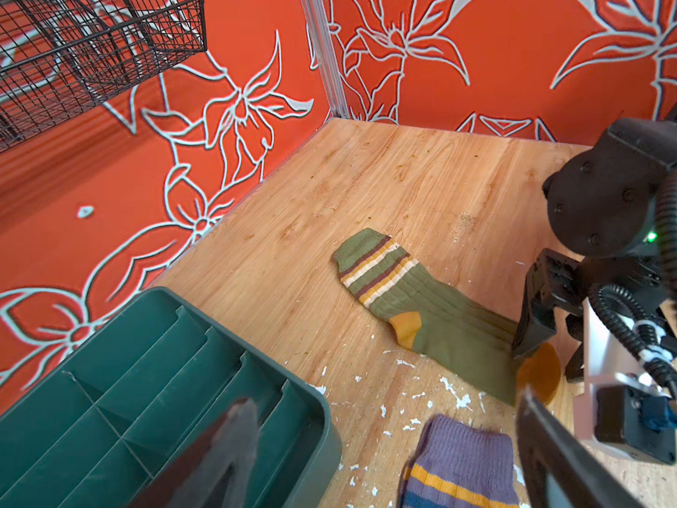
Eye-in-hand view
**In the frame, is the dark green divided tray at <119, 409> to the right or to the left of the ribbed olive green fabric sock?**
Left

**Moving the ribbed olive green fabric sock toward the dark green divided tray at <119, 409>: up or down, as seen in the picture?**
Down

